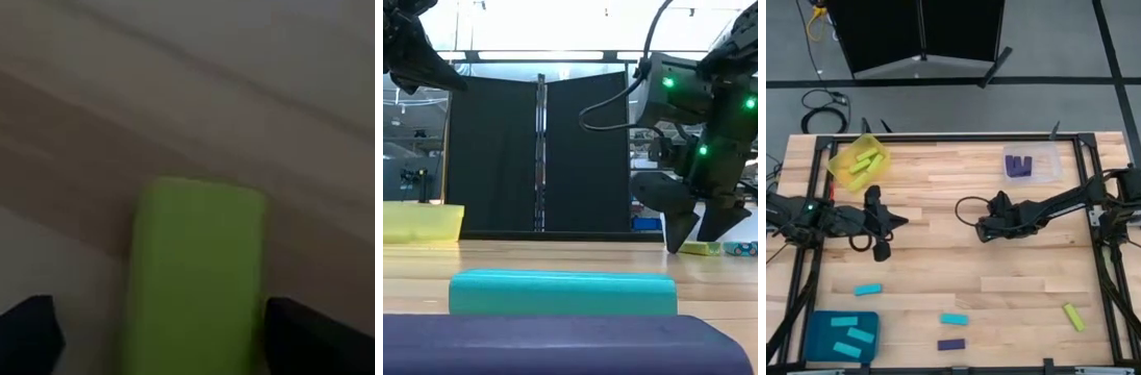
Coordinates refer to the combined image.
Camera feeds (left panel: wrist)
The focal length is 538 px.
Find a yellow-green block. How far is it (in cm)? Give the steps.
Location: (192, 334)
Edges: (120, 345), (257, 357)
Span in the image = √((257 - 120)² + (357 - 345)²) = 138 px
True span ≈ 2.3 cm
Depth = focal length × true span / span in the image = 538 × 2.3 / 138 = 9.0 cm
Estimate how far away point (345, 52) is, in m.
0.113
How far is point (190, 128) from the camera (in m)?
0.108
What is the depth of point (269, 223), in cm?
10.5
